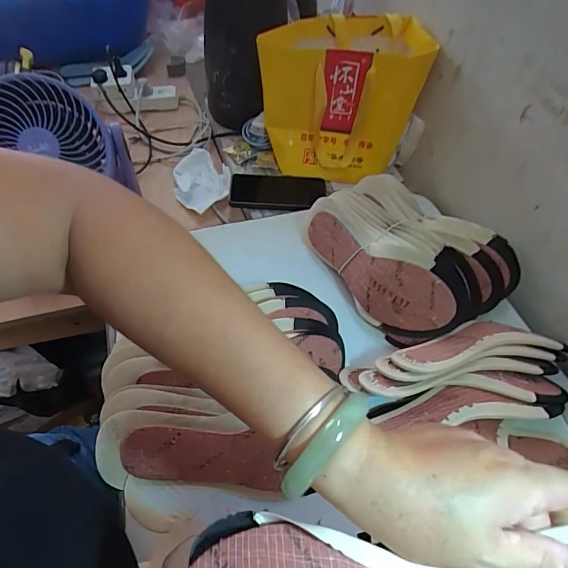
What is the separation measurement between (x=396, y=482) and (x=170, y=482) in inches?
10.73

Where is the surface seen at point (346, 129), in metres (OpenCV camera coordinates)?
(0.097, -0.246, 0.693)

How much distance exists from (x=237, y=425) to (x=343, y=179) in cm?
49.2

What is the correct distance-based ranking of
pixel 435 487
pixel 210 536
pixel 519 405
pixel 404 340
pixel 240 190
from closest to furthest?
pixel 435 487, pixel 210 536, pixel 519 405, pixel 404 340, pixel 240 190

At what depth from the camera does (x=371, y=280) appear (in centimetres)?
48.7

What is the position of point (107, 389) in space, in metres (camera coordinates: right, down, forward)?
(-0.189, 0.113, 0.402)

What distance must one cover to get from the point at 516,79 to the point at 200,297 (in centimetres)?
52.7

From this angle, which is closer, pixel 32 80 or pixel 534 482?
pixel 534 482

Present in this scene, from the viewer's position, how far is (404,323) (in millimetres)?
474

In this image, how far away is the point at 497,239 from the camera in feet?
1.73

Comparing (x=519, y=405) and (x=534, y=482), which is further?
(x=519, y=405)

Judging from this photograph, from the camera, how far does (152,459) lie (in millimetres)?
370

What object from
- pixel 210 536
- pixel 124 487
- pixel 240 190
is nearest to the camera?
pixel 210 536

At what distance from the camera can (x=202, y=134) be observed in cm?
82.5

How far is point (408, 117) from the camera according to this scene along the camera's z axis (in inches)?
27.14

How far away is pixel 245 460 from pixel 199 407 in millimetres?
71

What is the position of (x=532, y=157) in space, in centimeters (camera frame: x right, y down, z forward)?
(29.3, -14.6, 52.1)

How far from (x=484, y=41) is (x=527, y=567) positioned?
61.8 cm

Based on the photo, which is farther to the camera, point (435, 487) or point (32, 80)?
point (32, 80)

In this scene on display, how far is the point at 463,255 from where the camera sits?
1.655ft

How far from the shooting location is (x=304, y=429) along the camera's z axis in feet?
0.66

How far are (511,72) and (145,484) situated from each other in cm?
64.3

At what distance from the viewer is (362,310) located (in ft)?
1.67
